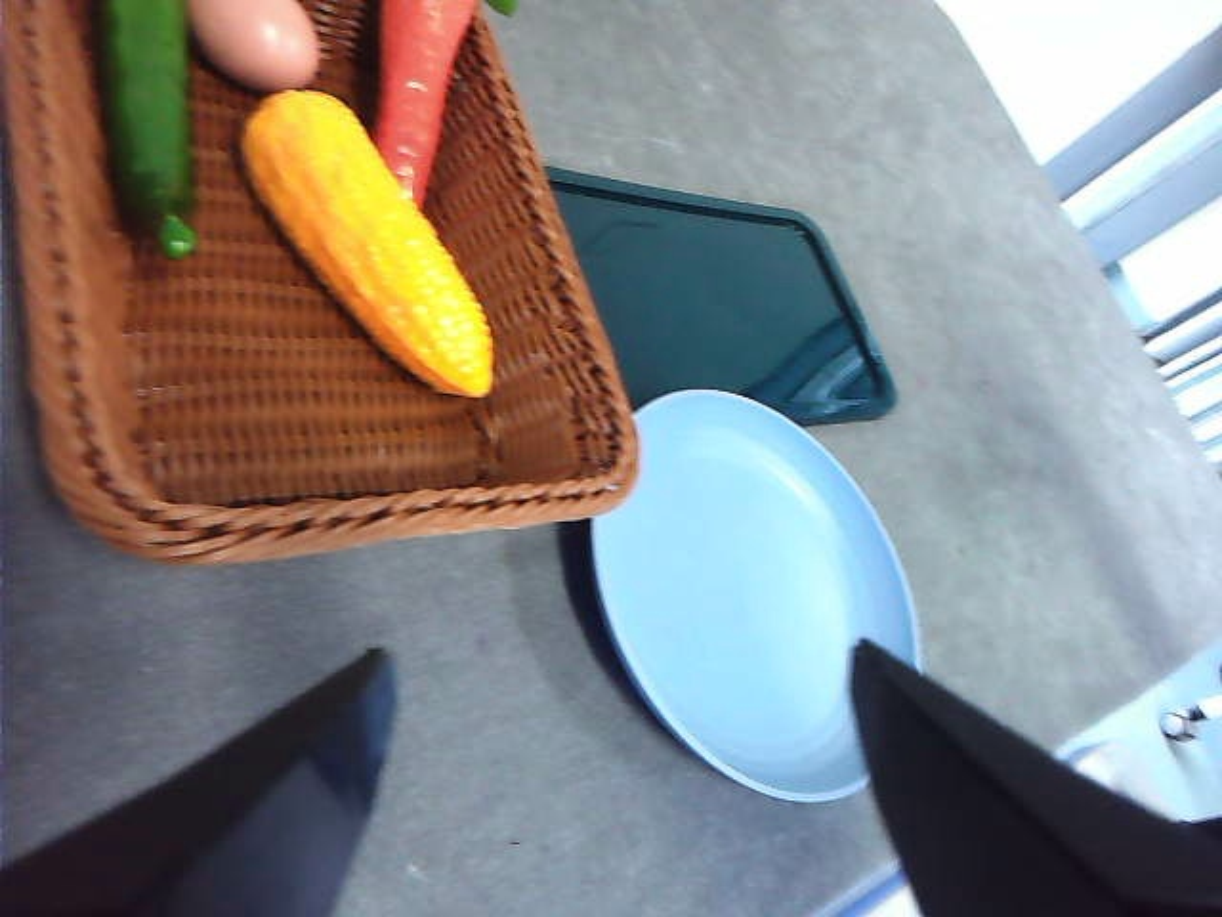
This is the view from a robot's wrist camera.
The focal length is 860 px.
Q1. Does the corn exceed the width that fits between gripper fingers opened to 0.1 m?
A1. no

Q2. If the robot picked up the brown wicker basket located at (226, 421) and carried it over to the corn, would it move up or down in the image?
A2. up

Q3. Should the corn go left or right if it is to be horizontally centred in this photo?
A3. right

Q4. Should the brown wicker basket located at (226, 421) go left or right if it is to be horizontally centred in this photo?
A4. right

